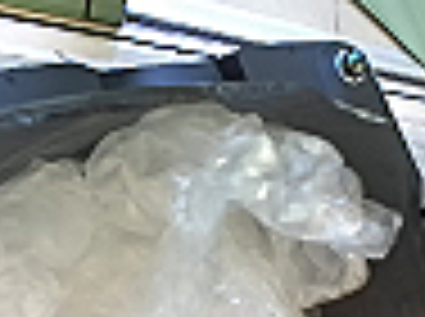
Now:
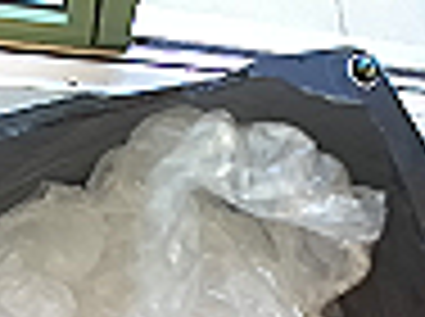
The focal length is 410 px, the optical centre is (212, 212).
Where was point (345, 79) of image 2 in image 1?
[332, 72]
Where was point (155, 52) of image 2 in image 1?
[146, 30]
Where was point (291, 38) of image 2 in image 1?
[286, 31]
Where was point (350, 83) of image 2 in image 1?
[337, 77]
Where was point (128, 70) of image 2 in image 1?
[120, 47]
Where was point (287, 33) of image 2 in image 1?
[282, 27]
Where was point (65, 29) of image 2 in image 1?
out of view
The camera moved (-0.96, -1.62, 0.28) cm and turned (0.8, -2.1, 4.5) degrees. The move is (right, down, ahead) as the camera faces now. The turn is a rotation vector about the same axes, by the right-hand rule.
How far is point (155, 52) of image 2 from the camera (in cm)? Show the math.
Same point in image 1: (146, 30)
Lens distortion: small
Corrected for the turn = (146, 30) rotated by (-0.8, 2.1, -4.5) degrees = (148, 43)
Shift in y = 43 - 52 = -9 px, too small to triangulate
Depth: about 81.8 cm
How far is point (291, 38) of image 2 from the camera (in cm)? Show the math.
Same point in image 1: (286, 31)
Lens distortion: small
Corrected for the turn = (286, 31) rotated by (-0.8, 2.1, -4.5) degrees = (287, 31)
Shift in y = 31 - 38 = -7 px, too small to triangulate
Depth: about 96.6 cm
